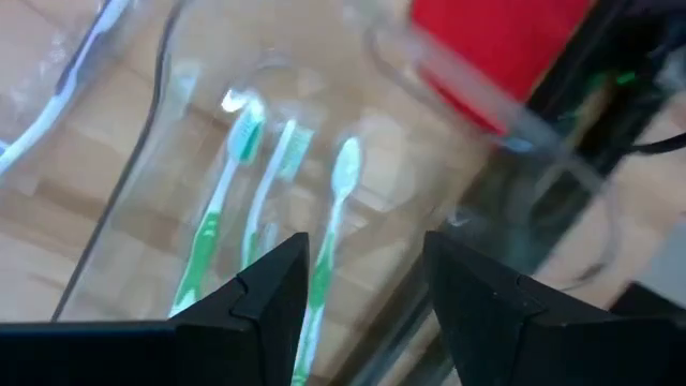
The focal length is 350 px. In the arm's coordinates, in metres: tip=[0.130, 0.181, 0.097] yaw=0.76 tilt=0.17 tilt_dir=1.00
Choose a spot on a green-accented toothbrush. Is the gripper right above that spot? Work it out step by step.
Green-accented toothbrush: pixel (296, 135)
Spot straight below the gripper: (332, 168)
Gap right in the image ≈ -0.020 m
Gap up in the image ≈ 0.019 m
Image right, in the arm's axes = (cos(yaw), sin(yaw)) = (cos(0.76), sin(0.76)) = (0.725, 0.689)
Image up, in the arm's axes = (-sin(yaw), cos(yaw)) = (-0.689, 0.725)
Move = gap right × image right + gap up × image up = -0.020 × (0.725, 0.689) + 0.019 × (-0.689, 0.725) = (-0.028, 0.000) m
Goal = tip + move = (0.130, 0.181) + (-0.028, 0.000) = (0.102, 0.181) m
Length of the move = √((-0.028)² + 0.000²) = 0.028 m
Lined up (within 0.02 m)? 0.028 ≥ 0.02, so no
